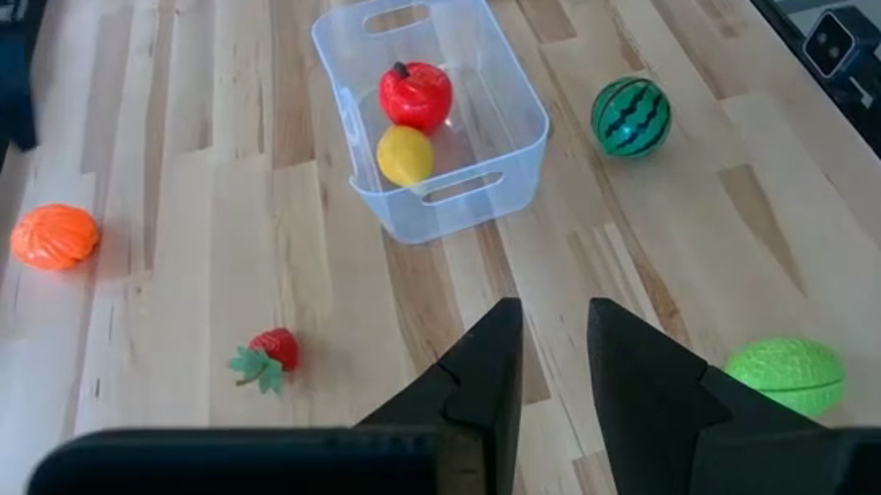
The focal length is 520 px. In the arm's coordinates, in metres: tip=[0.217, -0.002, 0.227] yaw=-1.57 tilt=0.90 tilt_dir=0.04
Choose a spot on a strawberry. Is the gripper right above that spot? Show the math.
Strawberry: pixel (267, 359)
Going straight down, the gripper lands at: (559, 476)
Error right in the image ~ -0.184 m
Error up in the image ~ 0.066 m
Image right, in the arm's axes = (cos(yaw), sin(yaw)) = (cos(-1.57), sin(-1.57)) = (0.001, -1.000)
Image up, in the arm's axes = (-sin(yaw), cos(yaw)) = (1.000, 0.001)
Move = error right * image right + error up * image up = -0.184 * (0.001, -1.000) + 0.066 * (1.000, 0.001) = (0.066, 0.184) m
Target = tip + move = (0.217, -0.002) + (0.066, 0.184) = (0.283, 0.182) m
Length of the move = sqrt(0.066**2 + 0.184**2) = 0.195 m
Lined up (within 0.02 m)? 0.195 >= 0.02, so no
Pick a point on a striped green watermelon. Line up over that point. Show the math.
Striped green watermelon: pixel (632, 106)
Going straight down, the gripper lands at: (559, 476)
Error right in the image ~ 0.066 m
Error up in the image ~ 0.248 m
Image right, in the arm's axes = (cos(yaw), sin(yaw)) = (cos(-1.57), sin(-1.57)) = (0.001, -1.000)
Image up, in the arm's axes = (-sin(yaw), cos(yaw)) = (1.000, 0.001)
Move = error right * image right + error up * image up = 0.066 * (0.001, -1.000) + 0.248 * (1.000, 0.001) = (0.248, -0.066) m
Target = tip + move = (0.217, -0.002) + (0.248, -0.066) = (0.465, -0.068) m
Length of the move = sqrt(0.248**2 + (-0.066)**2) = 0.257 m
Lined up already (within 0.02 m)? 0.257 >= 0.02, so no
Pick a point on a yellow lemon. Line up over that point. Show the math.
Yellow lemon: pixel (404, 148)
Going straight down, the gripper lands at: (559, 476)
Error right in the image ~ -0.106 m
Error up in the image ~ 0.219 m
Image right, in the arm's axes = (cos(yaw), sin(yaw)) = (cos(-1.57), sin(-1.57)) = (0.001, -1.000)
Image up, in the arm's axes = (-sin(yaw), cos(yaw)) = (1.000, 0.001)
Move = error right * image right + error up * image up = -0.106 * (0.001, -1.000) + 0.219 * (1.000, 0.001) = (0.219, 0.106) m
Target = tip + move = (0.217, -0.002) + (0.219, 0.106) = (0.436, 0.104) m
Length of the move = sqrt(0.219**2 + 0.106**2) = 0.243 m
Lined up already (within 0.02 m)? 0.243 >= 0.02, so no
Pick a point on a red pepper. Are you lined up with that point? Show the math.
Red pepper: pixel (413, 98)
Going straight down, the gripper lands at: (559, 476)
Error right in the image ~ -0.102 m
Error up in the image ~ 0.263 m
Image right, in the arm's axes = (cos(yaw), sin(yaw)) = (cos(-1.57), sin(-1.57)) = (0.001, -1.000)
Image up, in the arm's axes = (-sin(yaw), cos(yaw)) = (1.000, 0.001)
Move = error right * image right + error up * image up = -0.102 * (0.001, -1.000) + 0.263 * (1.000, 0.001) = (0.263, 0.102) m
Target = tip + move = (0.217, -0.002) + (0.263, 0.102) = (0.480, 0.100) m
Length of the move = sqrt(0.263**2 + 0.102**2) = 0.282 m
Lined up (within 0.02 m)? 0.282 >= 0.02, so no
